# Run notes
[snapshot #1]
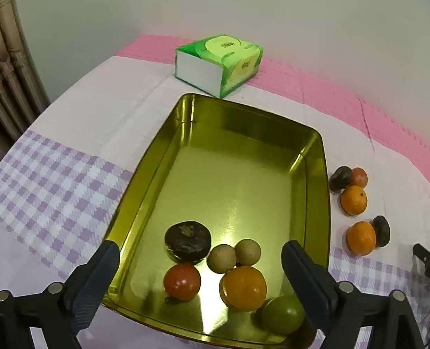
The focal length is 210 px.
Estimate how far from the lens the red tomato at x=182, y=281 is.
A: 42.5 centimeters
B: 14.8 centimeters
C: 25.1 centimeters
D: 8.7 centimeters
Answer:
B
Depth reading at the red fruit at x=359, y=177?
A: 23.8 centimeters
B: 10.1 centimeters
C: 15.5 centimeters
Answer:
A
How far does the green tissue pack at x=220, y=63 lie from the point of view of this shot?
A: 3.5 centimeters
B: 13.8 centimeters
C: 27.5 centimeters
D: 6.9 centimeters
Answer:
C
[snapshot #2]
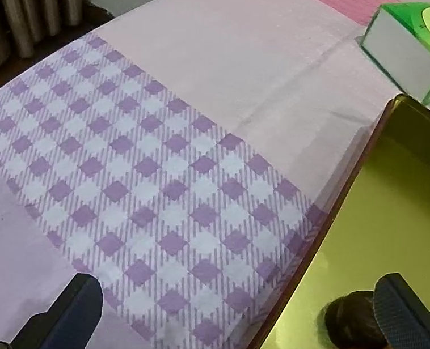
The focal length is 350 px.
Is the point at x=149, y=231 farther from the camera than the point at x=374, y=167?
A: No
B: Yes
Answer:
A
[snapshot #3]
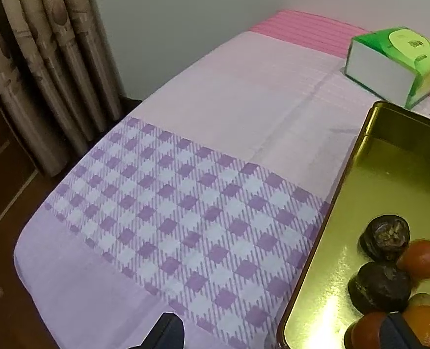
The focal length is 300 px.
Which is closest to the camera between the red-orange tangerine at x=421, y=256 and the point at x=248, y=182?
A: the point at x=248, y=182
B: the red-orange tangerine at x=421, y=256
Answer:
B
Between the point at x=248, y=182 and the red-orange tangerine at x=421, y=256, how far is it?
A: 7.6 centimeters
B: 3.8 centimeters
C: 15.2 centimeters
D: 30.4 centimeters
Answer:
C
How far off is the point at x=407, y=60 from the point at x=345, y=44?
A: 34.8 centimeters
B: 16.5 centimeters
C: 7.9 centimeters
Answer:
B
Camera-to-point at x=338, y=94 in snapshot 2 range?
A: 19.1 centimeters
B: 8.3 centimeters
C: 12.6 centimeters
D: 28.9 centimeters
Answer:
D
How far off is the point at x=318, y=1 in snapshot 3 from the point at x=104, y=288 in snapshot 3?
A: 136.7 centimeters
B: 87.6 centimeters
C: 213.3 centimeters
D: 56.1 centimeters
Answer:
D
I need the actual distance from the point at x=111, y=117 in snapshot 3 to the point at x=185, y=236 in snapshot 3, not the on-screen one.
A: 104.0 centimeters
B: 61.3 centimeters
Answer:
A
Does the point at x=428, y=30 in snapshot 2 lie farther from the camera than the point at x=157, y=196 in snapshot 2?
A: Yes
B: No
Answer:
A
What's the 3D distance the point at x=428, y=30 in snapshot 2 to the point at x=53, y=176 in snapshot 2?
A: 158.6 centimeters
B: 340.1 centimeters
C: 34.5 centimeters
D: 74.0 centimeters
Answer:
C
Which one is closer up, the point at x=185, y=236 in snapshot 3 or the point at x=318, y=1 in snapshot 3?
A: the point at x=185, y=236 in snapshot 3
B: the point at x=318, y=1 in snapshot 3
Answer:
A
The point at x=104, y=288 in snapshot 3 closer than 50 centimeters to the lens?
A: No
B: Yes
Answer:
B
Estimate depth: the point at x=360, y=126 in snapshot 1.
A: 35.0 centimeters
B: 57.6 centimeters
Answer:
A
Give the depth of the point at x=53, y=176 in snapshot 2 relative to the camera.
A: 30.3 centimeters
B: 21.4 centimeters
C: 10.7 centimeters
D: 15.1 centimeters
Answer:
B
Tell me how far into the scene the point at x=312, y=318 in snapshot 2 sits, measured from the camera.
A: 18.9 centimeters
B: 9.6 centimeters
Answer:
A
